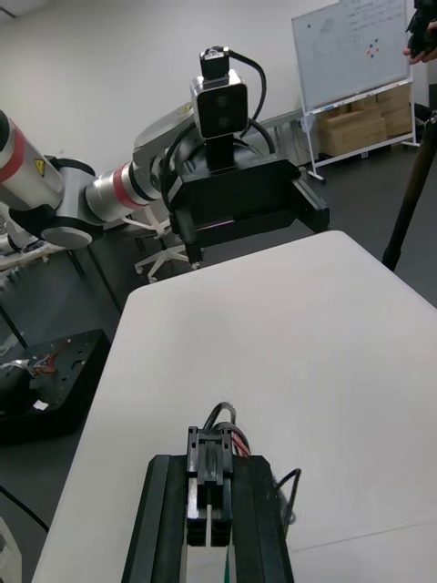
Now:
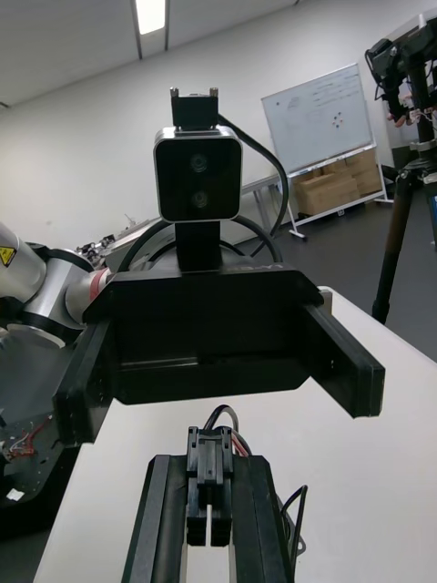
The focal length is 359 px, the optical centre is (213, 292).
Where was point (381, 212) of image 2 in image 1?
[407, 157]
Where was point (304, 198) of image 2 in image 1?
[327, 137]
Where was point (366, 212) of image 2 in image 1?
[391, 156]
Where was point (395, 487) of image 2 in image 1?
[381, 406]
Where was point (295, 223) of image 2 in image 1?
[315, 164]
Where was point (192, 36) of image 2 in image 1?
out of view
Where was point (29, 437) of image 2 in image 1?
[50, 358]
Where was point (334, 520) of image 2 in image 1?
[326, 428]
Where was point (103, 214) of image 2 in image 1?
[117, 144]
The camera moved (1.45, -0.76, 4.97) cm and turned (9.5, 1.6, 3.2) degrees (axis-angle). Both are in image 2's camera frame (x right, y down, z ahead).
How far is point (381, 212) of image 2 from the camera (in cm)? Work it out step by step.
Match in image 1: (407, 157)
Lens distortion: small
Without the rotation = (407, 157) rotated by (-9.5, -1.6, -3.2) degrees = (380, 213)
Shift in x = 380 - 381 = -1 px, too small to triangulate
Depth ≈ 420.4 cm
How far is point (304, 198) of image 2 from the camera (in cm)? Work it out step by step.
Match in image 1: (327, 137)
Lens distortion: small
Without the rotation = (327, 137) rotated by (-9.5, -1.6, -3.2) degrees = (303, 199)
Shift in x = 303 - 304 = -1 px, too small to triangulate
Depth ≈ 451.6 cm
